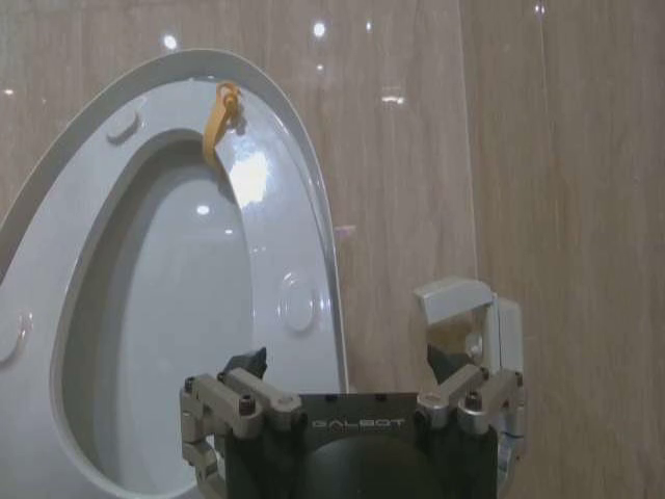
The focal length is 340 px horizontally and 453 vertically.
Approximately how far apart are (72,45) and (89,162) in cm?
46.5

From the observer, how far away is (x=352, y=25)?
685 millimetres

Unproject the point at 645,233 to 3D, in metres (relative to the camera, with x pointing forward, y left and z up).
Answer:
(0.363, -0.336, 0.016)

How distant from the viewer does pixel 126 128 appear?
400 mm

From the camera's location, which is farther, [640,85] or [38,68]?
[38,68]

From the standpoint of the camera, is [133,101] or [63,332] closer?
[63,332]

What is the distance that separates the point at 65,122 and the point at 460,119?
79.7cm

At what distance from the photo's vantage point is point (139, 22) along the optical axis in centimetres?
69.9

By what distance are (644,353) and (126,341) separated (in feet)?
1.89

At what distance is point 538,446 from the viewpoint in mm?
575

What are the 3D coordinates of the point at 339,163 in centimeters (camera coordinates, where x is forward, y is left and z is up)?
(65.5, -0.7, 13.1)

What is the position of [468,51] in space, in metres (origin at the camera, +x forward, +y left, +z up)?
(0.668, -0.263, 0.301)

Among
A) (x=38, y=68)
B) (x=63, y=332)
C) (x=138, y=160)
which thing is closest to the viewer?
(x=63, y=332)

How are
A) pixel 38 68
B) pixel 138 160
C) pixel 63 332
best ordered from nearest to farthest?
pixel 63 332 → pixel 138 160 → pixel 38 68

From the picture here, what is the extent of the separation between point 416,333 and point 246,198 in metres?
0.38

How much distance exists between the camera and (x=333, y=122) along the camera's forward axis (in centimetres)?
66.5

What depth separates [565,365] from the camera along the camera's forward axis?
0.50 metres

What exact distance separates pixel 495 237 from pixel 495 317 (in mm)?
126

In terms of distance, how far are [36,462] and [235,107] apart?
0.32 meters

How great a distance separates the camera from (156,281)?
38.5cm

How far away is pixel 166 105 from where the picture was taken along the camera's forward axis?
41.5 centimetres

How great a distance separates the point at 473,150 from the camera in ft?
2.11
